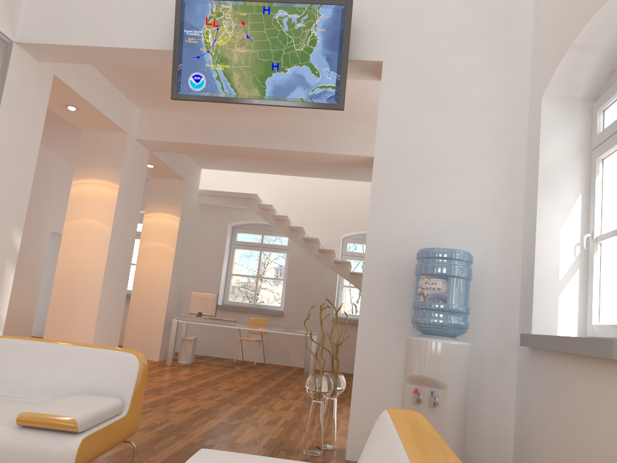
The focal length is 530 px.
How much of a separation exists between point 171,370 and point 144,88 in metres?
3.87

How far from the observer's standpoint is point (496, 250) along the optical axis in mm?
3867

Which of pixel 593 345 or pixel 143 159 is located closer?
pixel 593 345

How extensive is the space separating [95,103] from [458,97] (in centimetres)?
401

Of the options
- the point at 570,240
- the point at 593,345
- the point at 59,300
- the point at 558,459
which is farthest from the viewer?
the point at 59,300

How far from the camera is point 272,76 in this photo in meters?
4.16

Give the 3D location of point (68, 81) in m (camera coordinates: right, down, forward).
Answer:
(-2.44, -1.52, 5.42)

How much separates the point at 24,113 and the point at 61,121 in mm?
3324

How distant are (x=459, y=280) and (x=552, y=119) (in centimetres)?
132

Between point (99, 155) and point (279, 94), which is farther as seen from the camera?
point (99, 155)

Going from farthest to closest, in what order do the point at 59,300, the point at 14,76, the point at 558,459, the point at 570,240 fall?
the point at 59,300 → the point at 14,76 → the point at 570,240 → the point at 558,459

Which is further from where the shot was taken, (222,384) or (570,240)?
(222,384)

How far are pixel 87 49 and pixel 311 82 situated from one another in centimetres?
201

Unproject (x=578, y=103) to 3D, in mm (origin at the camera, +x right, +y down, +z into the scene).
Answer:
(1861, -877, 3679)

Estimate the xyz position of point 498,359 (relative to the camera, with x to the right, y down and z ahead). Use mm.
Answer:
(1331, 892, 3741)

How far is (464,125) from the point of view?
405 cm

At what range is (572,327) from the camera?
3.44 meters

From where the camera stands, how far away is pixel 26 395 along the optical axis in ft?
9.20

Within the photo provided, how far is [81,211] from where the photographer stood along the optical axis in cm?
668

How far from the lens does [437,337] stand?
3.43 meters

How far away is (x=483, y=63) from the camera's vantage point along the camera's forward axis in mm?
4116

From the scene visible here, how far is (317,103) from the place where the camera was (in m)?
4.12

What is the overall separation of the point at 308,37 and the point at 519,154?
5.96 ft
